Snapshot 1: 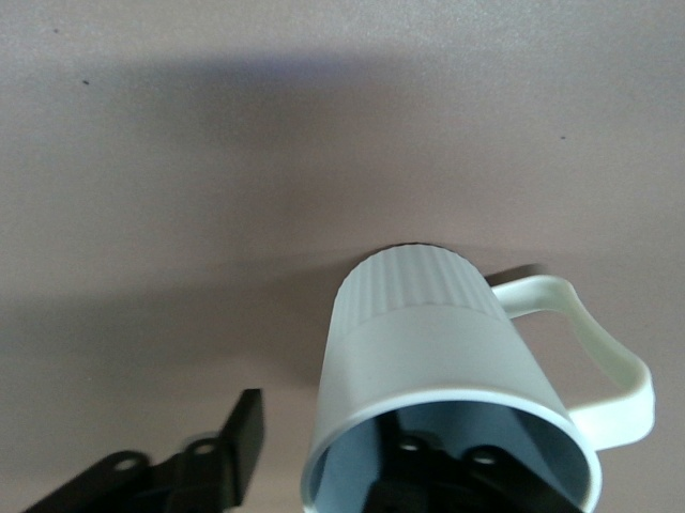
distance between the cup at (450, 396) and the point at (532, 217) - 105 mm
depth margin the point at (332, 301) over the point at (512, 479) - 105 mm
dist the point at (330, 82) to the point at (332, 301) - 99 mm
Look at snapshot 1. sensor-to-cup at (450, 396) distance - 107 mm
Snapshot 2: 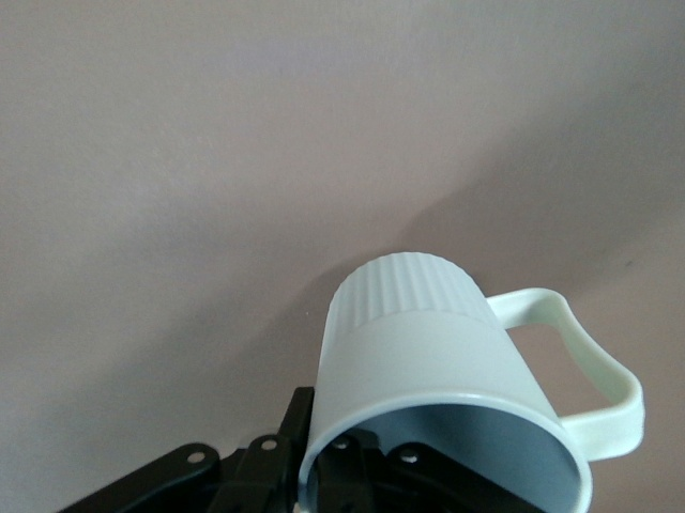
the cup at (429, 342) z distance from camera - 132 mm
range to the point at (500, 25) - 207 mm
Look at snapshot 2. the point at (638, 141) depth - 225 mm
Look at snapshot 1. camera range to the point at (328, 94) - 161 mm
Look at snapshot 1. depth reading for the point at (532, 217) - 180 mm
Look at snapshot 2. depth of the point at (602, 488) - 312 mm
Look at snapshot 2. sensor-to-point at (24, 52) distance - 212 mm
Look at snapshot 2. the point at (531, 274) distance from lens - 254 mm
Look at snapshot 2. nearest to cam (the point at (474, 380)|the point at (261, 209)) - The point at (474, 380)
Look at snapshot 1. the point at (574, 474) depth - 120 mm
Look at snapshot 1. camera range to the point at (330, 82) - 160 mm
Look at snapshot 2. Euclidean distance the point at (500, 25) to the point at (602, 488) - 333 mm
